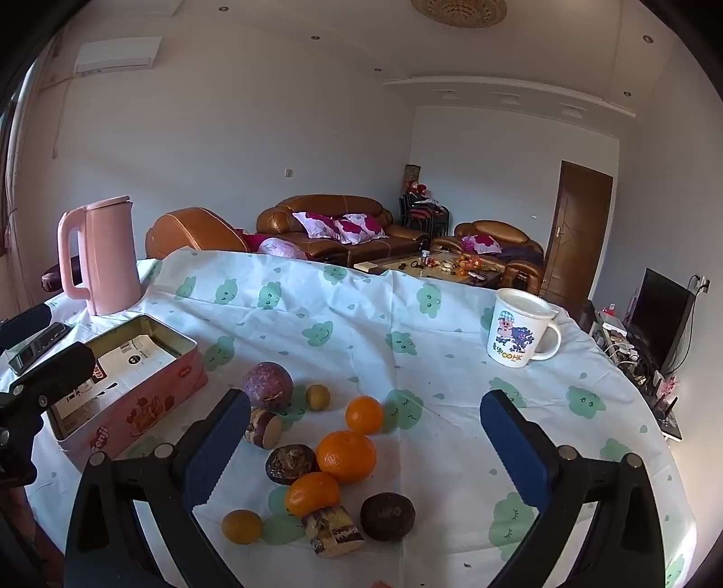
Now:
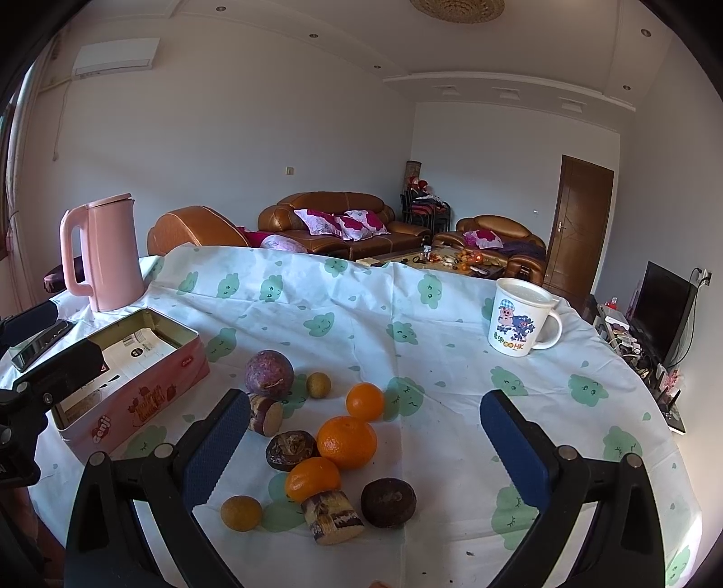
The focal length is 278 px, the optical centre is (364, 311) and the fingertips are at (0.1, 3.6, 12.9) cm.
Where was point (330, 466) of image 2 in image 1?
[330, 481]
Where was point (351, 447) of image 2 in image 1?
[350, 461]
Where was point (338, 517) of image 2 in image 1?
[338, 532]
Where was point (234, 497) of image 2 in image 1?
[235, 511]
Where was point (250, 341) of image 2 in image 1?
[248, 350]
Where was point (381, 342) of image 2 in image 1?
[380, 353]
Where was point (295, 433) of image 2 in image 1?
[294, 448]
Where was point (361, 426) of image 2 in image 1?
[360, 440]
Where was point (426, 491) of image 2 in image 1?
[425, 505]
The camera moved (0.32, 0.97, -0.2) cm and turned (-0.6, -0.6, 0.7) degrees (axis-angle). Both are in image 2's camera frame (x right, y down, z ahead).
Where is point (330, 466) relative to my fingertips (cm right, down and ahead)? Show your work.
Same point in image 1: (330, 481)
Lens distortion: too large to triangulate
Estimated depth: about 16.9 cm
Right of the camera: about -2.4 cm
Down from the camera: about 10.6 cm
From the fingertips = (right, down, depth) - fingertips = (-2.4, 10.6, 16.9) - (0.1, 3.6, 12.9) = (-2.5, 7.0, 4.0) cm
Would closing now pinch that exact spot? no
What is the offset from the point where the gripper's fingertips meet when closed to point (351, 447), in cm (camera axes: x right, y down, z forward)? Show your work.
Same point in image 1: (350, 461)
Lens distortion: too large to triangulate
Estimated depth: about 18.3 cm
Right of the camera: about -1.0 cm
Down from the camera: about 9.7 cm
From the fingertips = (right, down, depth) - fingertips = (-1.0, 9.7, 18.3) - (0.1, 3.6, 12.9) = (-1.1, 6.1, 5.4) cm
Would closing now pinch that exact spot? no
